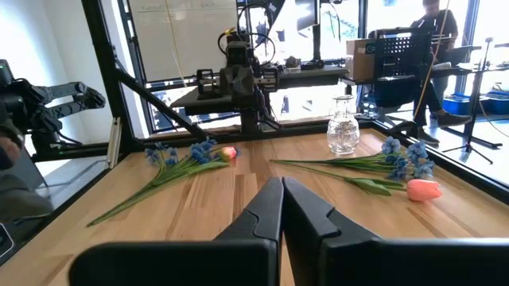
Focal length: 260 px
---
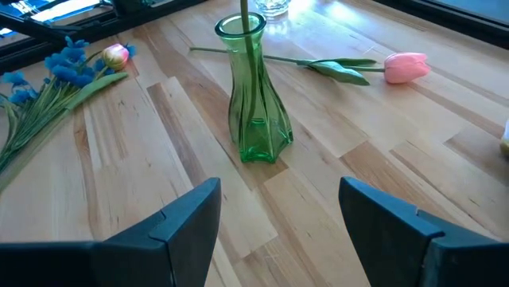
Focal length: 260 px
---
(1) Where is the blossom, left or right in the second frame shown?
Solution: Right
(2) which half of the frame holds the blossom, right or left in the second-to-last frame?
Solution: Right
